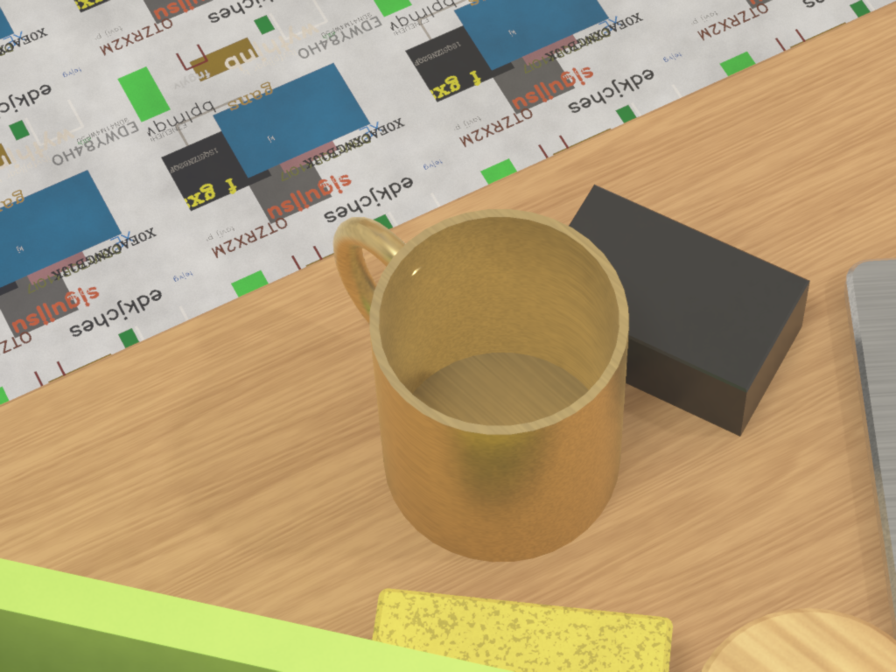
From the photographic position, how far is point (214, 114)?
5.773 feet

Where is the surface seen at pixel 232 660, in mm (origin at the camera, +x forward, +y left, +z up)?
(665, 53, -79)

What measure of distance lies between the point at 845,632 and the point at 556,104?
3.372 ft

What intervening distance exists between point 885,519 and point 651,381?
0.305 feet

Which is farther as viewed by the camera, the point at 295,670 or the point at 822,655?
the point at 822,655

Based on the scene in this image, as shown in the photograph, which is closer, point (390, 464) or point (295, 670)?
point (295, 670)

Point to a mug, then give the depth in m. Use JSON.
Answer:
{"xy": [493, 360], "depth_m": 0.950}

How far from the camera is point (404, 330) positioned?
90.3 cm

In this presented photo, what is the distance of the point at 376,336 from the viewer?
85.3 cm

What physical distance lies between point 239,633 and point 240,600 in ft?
0.804

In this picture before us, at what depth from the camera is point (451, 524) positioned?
0.899m

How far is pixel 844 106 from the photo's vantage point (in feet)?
3.290

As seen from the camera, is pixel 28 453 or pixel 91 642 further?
pixel 28 453

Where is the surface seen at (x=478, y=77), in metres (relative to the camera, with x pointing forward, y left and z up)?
(1.768, -0.020, 0.168)

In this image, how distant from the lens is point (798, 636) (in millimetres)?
755

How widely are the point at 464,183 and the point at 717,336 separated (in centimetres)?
82.0

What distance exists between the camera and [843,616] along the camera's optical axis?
0.758 m

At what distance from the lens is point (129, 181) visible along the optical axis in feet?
5.696
